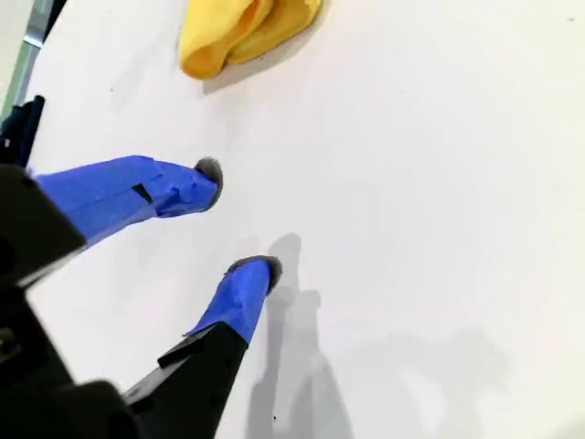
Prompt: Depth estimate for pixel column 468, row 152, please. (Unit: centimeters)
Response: Roughly 13.6 cm

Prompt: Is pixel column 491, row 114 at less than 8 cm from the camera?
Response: Nope

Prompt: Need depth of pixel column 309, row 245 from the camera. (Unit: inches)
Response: Roughly 6.8 in

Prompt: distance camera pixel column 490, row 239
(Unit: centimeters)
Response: Roughly 12.5 cm

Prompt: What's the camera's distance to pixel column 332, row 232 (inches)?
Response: Roughly 6.6 in

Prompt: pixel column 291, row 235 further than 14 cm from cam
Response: Yep

